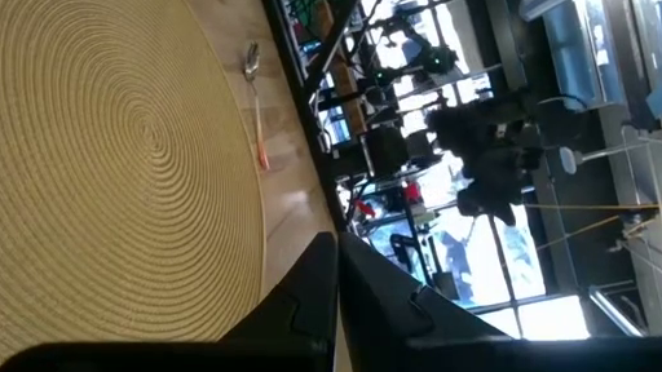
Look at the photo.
To be in line with the placemat at (64, 147), the fingertips should slide 5.5 inches to the left.
The forward distance from the fingertips along the gripper's axis to the placemat at (64, 147) is 4.8 inches.
